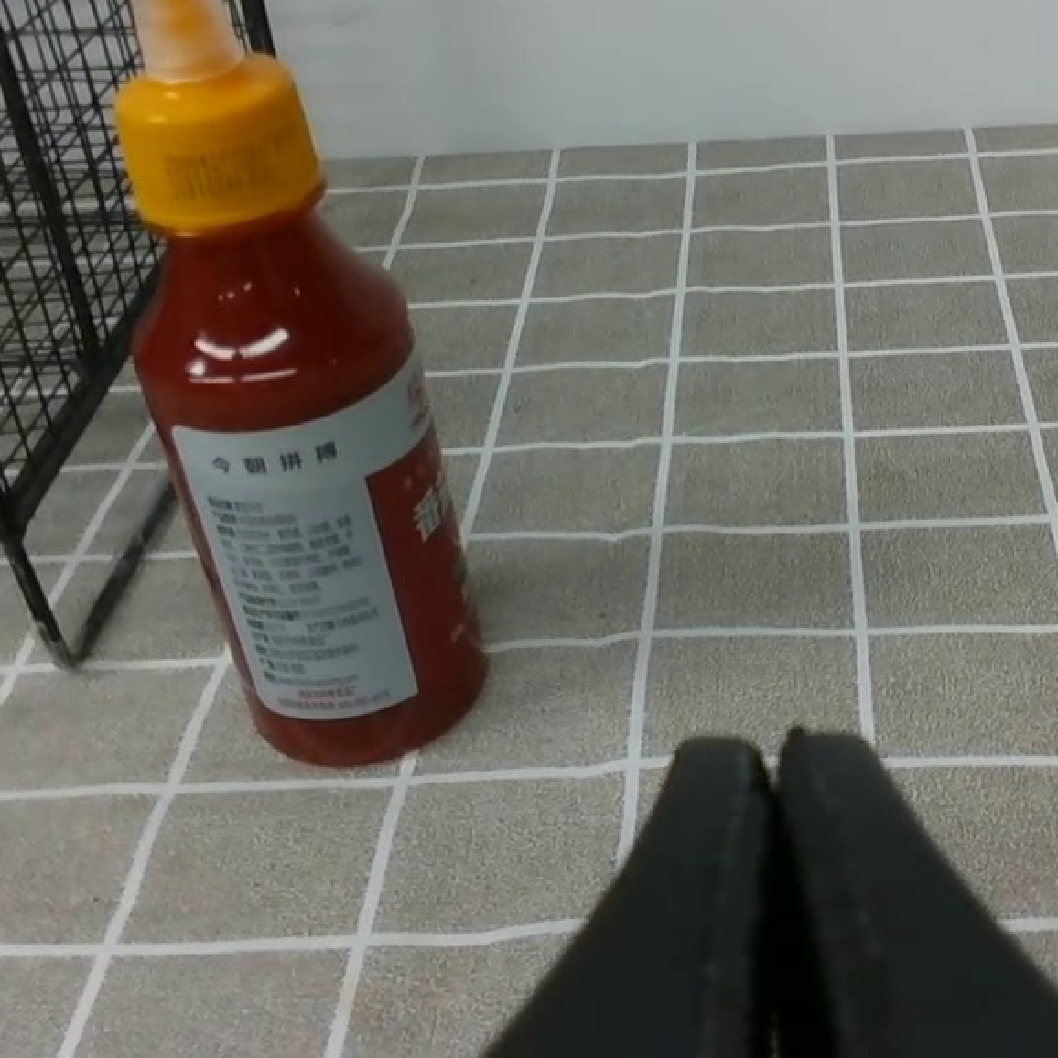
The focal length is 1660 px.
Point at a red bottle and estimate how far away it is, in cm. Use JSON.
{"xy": [290, 383], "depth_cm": 30.5}
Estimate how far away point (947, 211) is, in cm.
54.1
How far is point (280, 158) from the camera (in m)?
0.295
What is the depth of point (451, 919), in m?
0.319
